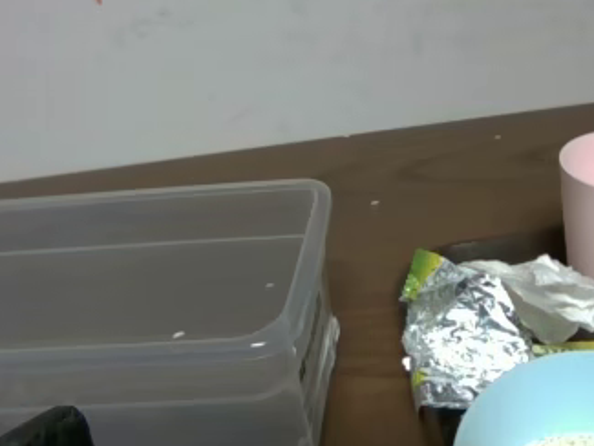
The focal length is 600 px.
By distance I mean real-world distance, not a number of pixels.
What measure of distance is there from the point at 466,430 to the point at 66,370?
0.160 m

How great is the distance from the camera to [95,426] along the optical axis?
269 millimetres

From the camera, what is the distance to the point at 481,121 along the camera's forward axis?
1.944ft

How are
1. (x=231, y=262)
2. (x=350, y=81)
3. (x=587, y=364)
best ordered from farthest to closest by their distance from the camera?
1. (x=350, y=81)
2. (x=231, y=262)
3. (x=587, y=364)

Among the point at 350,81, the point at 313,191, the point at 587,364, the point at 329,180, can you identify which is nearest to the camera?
the point at 587,364

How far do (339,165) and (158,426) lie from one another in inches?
13.50

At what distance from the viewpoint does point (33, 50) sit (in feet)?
1.948

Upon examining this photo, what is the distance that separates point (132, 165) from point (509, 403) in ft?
1.632

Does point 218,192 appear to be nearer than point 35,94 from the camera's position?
Yes

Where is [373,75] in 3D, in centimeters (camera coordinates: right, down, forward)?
(7.7, -14.6, 58.5)

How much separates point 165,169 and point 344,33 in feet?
0.735

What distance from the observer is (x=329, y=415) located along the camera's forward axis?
30.6 centimetres

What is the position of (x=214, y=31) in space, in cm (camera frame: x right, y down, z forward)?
(-7.6, -18.0, 57.4)

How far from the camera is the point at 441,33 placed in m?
0.560

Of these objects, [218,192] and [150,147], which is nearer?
[218,192]

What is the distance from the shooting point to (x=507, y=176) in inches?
19.21

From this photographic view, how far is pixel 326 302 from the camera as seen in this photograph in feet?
1.053

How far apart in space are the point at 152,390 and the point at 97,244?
0.145m

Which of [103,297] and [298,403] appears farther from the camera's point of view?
[103,297]

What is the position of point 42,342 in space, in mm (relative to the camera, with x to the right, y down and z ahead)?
(-164, 78, 411)

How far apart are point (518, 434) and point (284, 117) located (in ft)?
1.412

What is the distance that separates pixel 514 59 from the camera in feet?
1.861

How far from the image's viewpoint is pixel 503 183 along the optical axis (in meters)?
0.477
